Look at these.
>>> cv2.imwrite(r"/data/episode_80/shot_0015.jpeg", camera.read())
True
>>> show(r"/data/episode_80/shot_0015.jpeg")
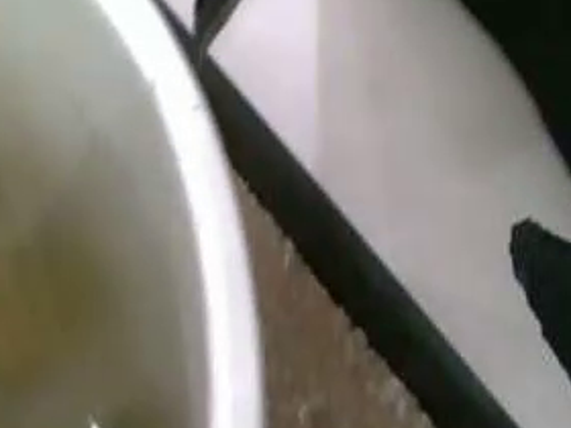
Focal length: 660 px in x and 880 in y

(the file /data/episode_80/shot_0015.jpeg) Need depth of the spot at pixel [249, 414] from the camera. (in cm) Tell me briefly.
13.5 centimeters from the camera.

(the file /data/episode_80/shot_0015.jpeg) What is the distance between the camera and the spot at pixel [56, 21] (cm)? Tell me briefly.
Close to 18.3 centimeters.

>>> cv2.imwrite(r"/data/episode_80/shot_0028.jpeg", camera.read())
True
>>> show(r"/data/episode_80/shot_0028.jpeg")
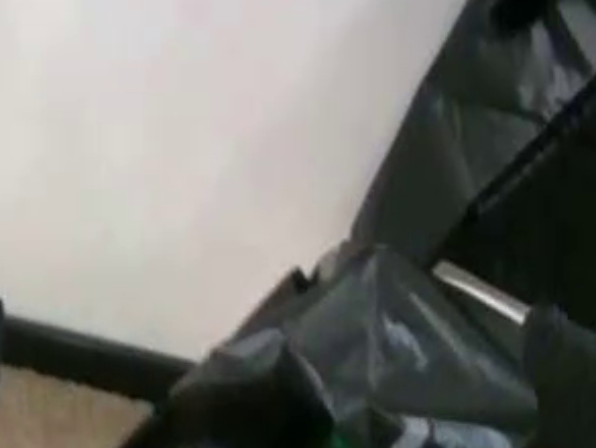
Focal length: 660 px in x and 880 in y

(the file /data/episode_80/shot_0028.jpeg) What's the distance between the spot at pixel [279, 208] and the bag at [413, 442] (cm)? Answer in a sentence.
The distance is about 35.0 centimeters.

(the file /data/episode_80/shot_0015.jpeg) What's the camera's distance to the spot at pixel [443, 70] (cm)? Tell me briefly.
Maybe 28.7 centimeters.

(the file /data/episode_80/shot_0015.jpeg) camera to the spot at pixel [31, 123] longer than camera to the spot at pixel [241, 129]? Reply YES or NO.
NO

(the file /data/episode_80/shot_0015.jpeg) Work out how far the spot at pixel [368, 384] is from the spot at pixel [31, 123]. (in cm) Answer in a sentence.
That's roughly 26.0 centimeters.

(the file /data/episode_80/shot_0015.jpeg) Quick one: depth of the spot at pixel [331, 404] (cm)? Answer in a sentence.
I'd estimate 40.6 centimeters.

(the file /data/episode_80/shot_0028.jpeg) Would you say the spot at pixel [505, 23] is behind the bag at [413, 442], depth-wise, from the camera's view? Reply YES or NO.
YES

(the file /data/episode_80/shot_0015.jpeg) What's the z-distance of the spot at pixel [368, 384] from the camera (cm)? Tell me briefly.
Roughly 41.3 centimeters.

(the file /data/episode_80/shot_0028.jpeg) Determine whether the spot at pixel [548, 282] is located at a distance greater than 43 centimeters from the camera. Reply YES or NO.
YES

